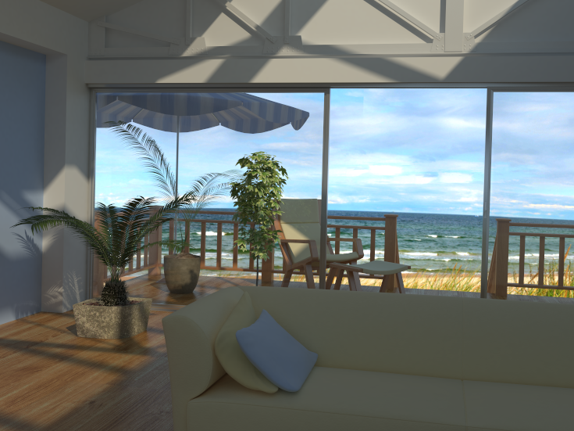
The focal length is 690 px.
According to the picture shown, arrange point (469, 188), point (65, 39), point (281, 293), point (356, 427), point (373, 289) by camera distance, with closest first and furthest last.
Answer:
point (356, 427) < point (281, 293) < point (65, 39) < point (373, 289) < point (469, 188)

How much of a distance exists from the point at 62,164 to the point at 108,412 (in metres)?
2.93

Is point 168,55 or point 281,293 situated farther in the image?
point 168,55

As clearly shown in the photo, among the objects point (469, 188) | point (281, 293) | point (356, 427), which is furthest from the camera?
point (469, 188)

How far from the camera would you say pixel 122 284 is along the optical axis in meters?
5.24

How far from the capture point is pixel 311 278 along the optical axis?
5.92 m

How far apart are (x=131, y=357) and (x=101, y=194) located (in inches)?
84.6

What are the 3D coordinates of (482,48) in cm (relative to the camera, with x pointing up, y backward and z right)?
(132, -544, 155)

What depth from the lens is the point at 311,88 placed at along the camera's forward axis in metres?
5.81

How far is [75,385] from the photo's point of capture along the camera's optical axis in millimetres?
3993

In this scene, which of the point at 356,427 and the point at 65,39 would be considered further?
the point at 65,39

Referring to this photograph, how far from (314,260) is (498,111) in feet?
6.34

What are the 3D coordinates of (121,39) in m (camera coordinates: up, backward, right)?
(1.58, -6.17, -1.48)

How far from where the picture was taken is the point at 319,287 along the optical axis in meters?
5.89

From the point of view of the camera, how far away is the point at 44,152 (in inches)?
234

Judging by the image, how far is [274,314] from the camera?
3.40 m

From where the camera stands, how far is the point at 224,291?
3389mm

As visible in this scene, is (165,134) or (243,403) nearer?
(243,403)

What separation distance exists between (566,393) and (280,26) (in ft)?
13.0

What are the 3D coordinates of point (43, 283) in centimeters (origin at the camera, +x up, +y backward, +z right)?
(-58, -600, -210)

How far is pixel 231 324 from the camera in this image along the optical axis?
9.67 ft

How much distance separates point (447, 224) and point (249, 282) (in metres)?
6.77

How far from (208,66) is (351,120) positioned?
6.53 meters
